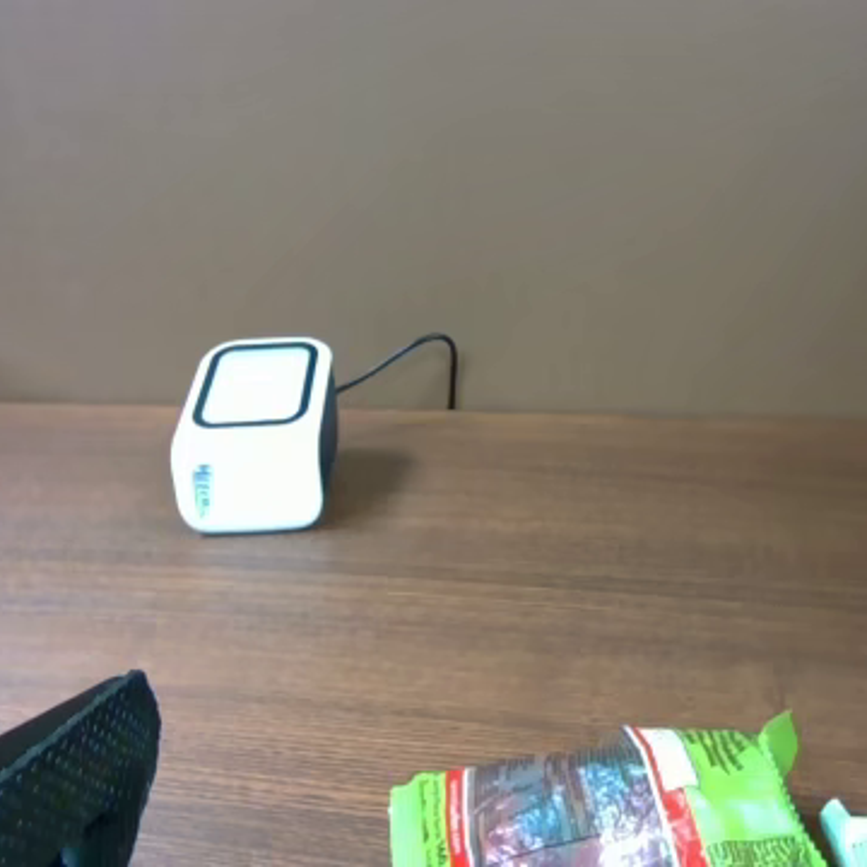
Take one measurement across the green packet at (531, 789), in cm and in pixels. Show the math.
Physical size ≈ 13.2 cm
Edges: (393, 789), (786, 789)
Apparent size = 786 − 393 = 393 px
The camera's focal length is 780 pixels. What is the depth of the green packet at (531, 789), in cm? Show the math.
Depth = focal length × physical size / apparent size = 780 × 13.2 / 393 = 26.2 cm
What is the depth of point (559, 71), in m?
0.523
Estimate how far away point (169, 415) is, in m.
0.651
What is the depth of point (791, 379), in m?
0.607
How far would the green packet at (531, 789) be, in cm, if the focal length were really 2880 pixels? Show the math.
Depth = focal length × physical size / apparent size = 2880 × 13.2 / 393 = 96.7 cm
